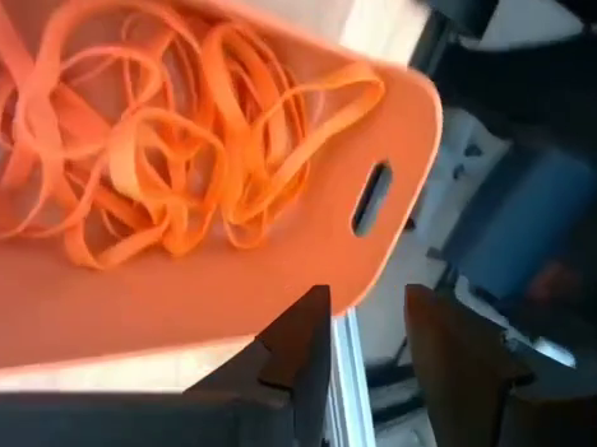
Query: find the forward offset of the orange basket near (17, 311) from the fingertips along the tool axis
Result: Around 0.6 cm.
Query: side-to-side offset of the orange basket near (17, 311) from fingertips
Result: Left: 10.0 cm.
